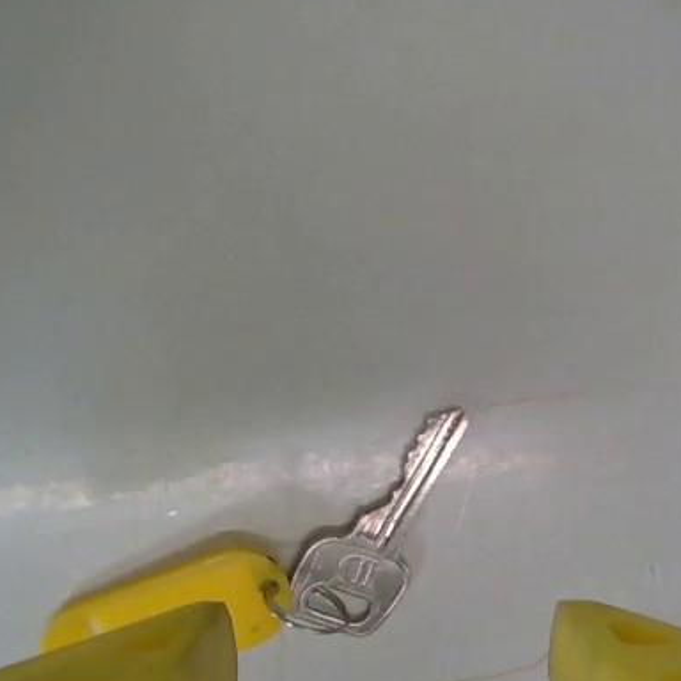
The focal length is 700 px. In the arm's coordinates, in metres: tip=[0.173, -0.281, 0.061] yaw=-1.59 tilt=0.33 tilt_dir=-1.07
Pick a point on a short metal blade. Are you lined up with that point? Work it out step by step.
Short metal blade: at (407, 485)
Going straight down, the gripper lands at: (322, 492)
Gap right in the image ≈ 0.017 m
Gap up in the image ≈ -0.001 m
Image right, in the arm's axes = (cos(yaw), sin(yaw)) = (cos(-1.59), sin(-1.59)) = (-0.019, -1.000)
Image up, in the arm's axes = (-sin(yaw), cos(yaw)) = (1.000, -0.019)
Move = gap right × image right + gap up × image up = 0.017 × (-0.019, -1.000) + (-0.001) × (1.000, -0.019) = (-0.001, -0.017) m
Goal = tip + move = (0.173, -0.281) + (-0.001, -0.017) = (0.172, -0.298) m
Distance to move = √((-0.001)² + (-0.017)²) = 0.017 m
Lined up (within 0.02 m)? 0.017 < 0.02, so yes
